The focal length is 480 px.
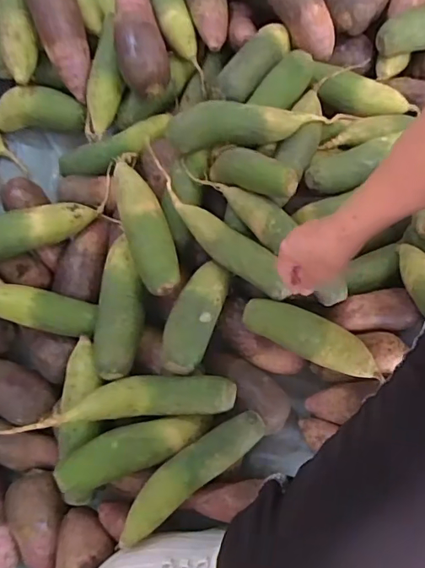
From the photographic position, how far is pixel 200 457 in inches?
23.09

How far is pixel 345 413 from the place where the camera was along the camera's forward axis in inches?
24.82

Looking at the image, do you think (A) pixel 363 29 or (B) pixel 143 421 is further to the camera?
(A) pixel 363 29

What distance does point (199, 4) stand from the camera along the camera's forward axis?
2.719ft

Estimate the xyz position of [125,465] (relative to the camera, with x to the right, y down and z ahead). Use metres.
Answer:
(-0.104, 0.226, 0.592)

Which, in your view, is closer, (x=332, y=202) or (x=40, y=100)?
(x=332, y=202)

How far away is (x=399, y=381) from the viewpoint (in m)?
0.34

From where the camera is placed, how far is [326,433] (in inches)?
25.03

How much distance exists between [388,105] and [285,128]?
7.68 inches

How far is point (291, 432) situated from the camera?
0.69m

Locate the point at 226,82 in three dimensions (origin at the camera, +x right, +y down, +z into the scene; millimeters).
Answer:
(28, -291, 756)

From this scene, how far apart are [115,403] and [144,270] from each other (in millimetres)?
179

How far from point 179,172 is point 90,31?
344mm

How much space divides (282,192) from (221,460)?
0.35m

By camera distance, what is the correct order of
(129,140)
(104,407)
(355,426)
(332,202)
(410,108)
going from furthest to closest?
(129,140)
(410,108)
(332,202)
(104,407)
(355,426)

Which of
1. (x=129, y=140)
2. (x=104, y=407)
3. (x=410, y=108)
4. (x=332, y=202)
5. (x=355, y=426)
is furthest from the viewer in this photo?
(x=129, y=140)

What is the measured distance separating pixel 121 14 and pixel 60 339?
1.626ft

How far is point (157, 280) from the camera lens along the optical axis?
66.1 cm

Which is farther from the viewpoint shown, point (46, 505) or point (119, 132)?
point (119, 132)

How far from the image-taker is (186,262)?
74.9 centimetres

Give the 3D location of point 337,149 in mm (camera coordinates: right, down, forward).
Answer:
(198, -202, 750)

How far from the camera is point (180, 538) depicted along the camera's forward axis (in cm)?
58.8

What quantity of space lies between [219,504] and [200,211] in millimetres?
393
